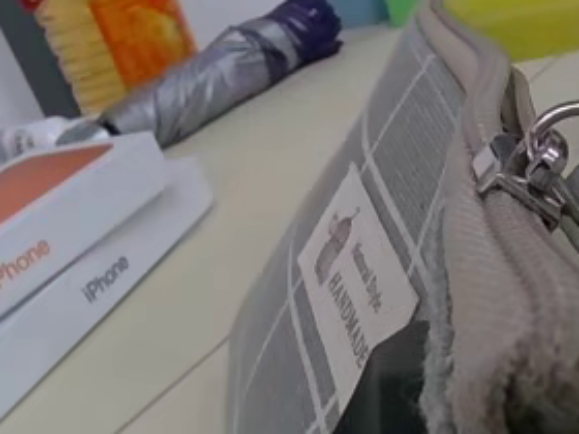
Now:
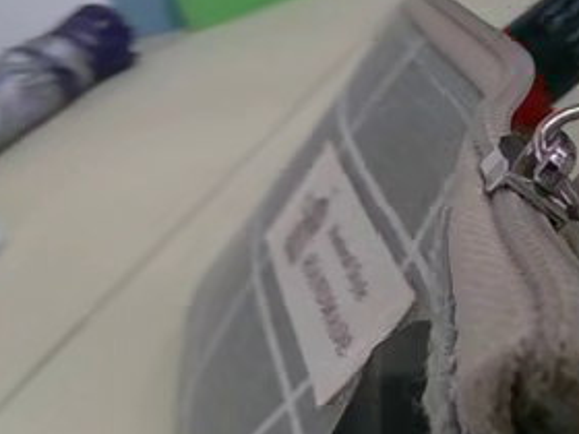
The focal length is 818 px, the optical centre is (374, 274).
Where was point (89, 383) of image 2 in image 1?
hidden
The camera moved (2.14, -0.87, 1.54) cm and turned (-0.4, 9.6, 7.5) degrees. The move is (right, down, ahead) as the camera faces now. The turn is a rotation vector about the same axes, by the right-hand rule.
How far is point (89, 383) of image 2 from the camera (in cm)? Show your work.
In image 1: hidden, so can't triangulate
Depth: about 25.5 cm
